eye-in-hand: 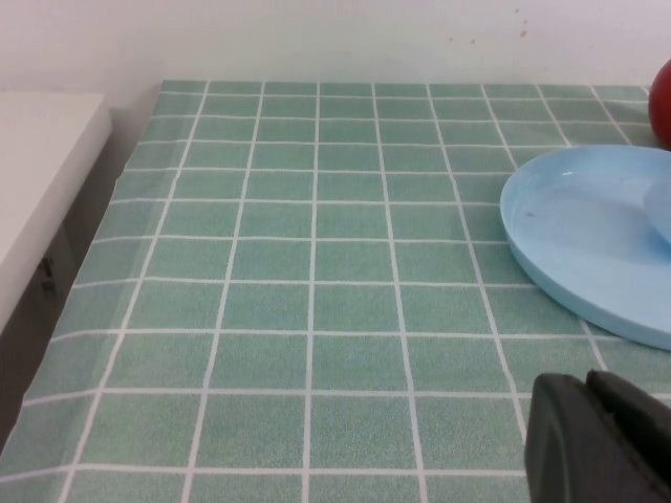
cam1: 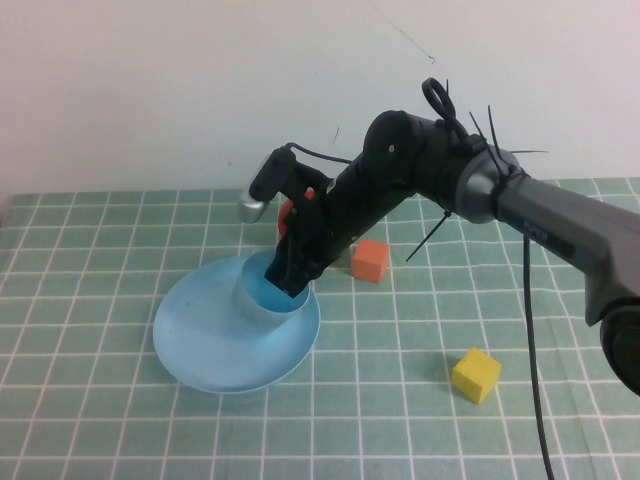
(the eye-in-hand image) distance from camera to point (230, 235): 39.7 cm
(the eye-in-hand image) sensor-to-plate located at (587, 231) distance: 40.7 cm
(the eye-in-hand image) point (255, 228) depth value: 40.4 cm
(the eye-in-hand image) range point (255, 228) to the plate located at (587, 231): 21.1 cm
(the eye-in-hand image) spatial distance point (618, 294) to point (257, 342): 20.0 cm
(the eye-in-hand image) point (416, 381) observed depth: 30.7 cm
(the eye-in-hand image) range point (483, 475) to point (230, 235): 21.0 cm
